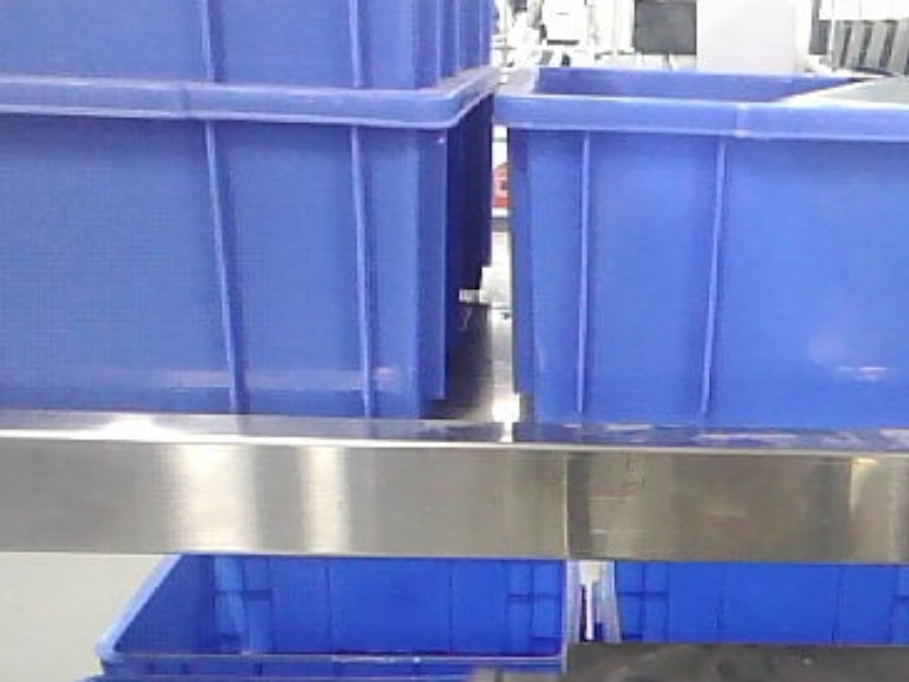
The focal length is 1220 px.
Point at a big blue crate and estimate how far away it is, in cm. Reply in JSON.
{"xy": [742, 258], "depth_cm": 59.6}
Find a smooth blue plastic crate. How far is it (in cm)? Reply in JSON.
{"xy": [493, 595], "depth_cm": 158.7}
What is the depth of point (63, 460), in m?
0.562
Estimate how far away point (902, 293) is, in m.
0.607
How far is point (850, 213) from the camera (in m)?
0.591
